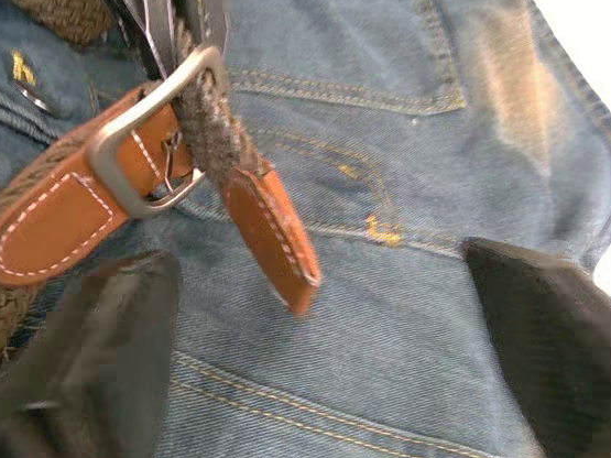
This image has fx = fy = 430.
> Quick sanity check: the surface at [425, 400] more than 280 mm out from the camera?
no
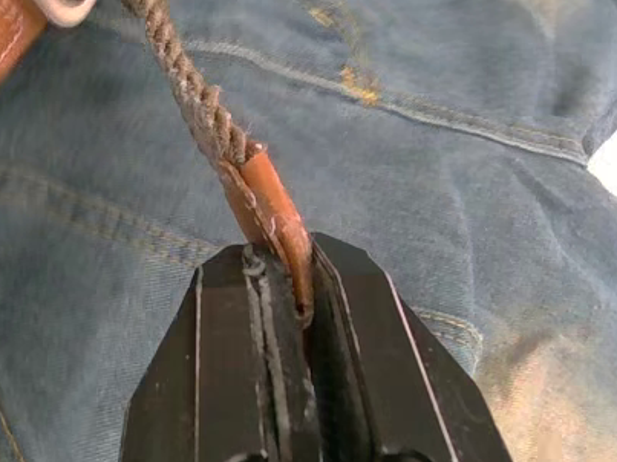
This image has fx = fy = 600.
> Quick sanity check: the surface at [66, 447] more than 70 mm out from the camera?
yes
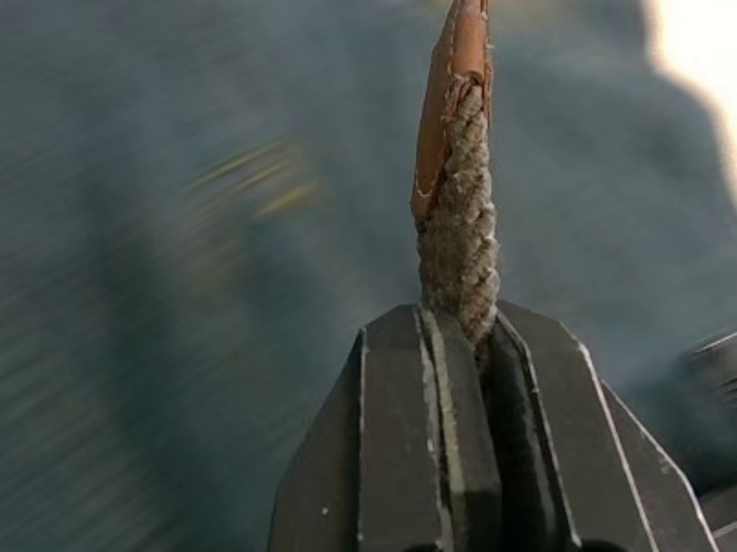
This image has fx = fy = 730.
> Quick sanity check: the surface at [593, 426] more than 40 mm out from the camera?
yes
